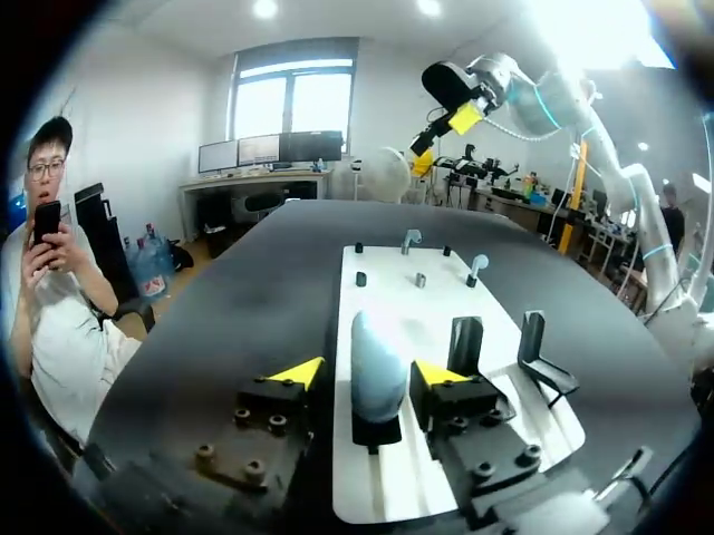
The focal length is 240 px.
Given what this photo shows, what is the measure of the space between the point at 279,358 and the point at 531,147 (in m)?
3.44

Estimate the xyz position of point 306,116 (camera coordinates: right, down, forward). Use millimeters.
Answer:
(-724, -1848, 2267)

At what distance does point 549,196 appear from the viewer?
190.0 centimetres

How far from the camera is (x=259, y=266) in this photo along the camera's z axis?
26.7 cm

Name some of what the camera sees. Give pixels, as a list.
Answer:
- earbud case [376, 354]

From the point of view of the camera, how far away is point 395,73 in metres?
1.98

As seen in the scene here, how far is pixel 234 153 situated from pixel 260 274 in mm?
2511

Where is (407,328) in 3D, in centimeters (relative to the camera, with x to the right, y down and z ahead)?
(3.1, 4.3, 17.7)

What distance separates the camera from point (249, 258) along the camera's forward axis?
0.944 feet

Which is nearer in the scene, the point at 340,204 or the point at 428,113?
the point at 340,204

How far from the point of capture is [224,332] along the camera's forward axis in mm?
164

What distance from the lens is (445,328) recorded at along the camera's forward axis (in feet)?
0.58

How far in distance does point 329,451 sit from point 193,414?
88 millimetres

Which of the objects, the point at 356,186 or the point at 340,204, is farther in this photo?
the point at 356,186

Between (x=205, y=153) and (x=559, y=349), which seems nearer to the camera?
(x=559, y=349)

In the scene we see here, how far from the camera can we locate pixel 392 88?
2081 mm

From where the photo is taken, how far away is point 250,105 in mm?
2102

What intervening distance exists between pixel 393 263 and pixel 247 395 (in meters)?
0.23
